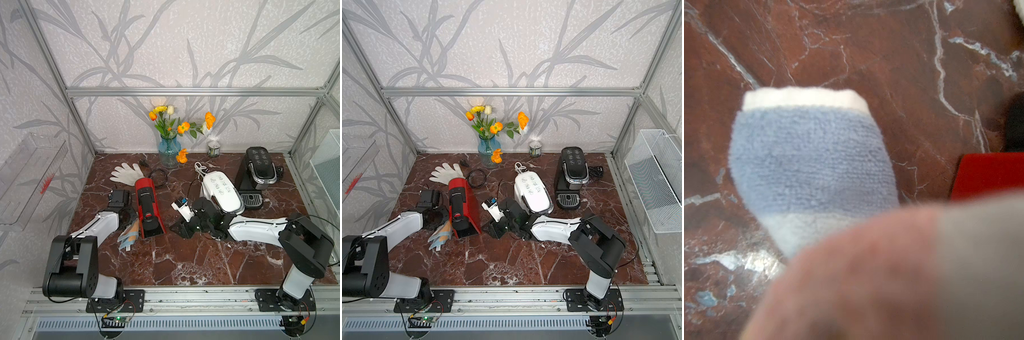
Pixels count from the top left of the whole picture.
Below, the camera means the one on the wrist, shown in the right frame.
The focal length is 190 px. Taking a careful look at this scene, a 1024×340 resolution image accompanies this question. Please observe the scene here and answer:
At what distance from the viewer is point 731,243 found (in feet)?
0.364

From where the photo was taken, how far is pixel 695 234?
10.9 centimetres

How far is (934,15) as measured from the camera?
12.0 centimetres

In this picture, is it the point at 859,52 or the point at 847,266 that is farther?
the point at 859,52

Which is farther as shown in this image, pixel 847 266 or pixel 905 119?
pixel 905 119

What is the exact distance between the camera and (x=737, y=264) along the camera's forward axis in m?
0.112

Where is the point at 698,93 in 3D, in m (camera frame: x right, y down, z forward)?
(-0.083, -0.039, 0.107)

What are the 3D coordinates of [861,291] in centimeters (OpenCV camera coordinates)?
(0.3, 4.4, 7.5)

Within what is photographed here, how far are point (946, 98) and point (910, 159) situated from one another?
45 millimetres

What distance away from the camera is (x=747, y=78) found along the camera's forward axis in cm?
10.9

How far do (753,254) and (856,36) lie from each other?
13.4 centimetres

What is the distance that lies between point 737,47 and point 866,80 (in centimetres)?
7.3

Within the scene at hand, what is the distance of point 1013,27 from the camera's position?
12.6 cm

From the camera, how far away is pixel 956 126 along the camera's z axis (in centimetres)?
12.4

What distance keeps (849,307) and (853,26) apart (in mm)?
135

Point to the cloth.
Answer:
(810, 165)

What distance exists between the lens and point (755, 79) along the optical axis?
0.359 feet

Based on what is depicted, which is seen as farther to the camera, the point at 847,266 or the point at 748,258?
the point at 748,258
